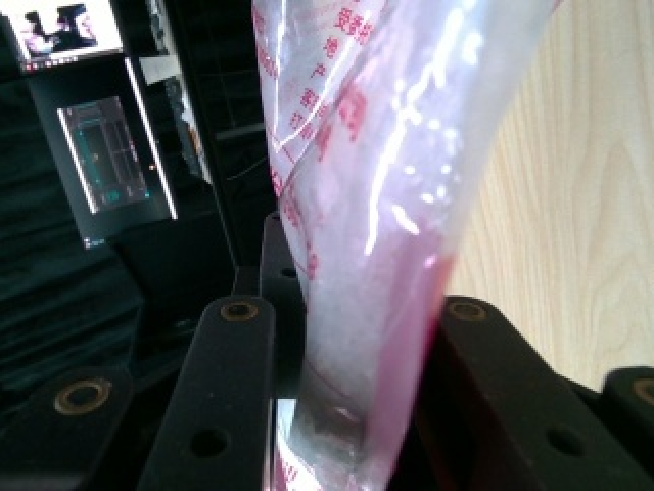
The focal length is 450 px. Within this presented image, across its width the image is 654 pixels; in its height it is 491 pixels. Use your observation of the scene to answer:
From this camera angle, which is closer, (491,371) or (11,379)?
(491,371)

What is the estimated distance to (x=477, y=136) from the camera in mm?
64

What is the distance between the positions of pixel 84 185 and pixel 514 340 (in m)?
1.897

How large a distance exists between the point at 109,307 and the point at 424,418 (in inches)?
97.48

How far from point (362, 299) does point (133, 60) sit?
182.2 centimetres

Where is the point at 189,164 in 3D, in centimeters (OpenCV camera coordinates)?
(-55.5, -32.3, 174.8)

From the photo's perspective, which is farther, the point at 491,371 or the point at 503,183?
the point at 503,183

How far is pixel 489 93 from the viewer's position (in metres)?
0.063

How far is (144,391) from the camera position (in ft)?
0.205

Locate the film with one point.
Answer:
[358, 307]

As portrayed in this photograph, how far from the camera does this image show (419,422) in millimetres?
76

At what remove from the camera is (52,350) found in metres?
2.235

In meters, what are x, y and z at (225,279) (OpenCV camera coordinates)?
(-0.462, 0.154, 1.995)

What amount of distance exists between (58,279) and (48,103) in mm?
969

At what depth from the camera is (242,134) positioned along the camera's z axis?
5.689 feet

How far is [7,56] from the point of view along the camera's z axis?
190.1cm

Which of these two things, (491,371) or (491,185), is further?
(491,185)

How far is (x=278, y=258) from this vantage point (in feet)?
0.328
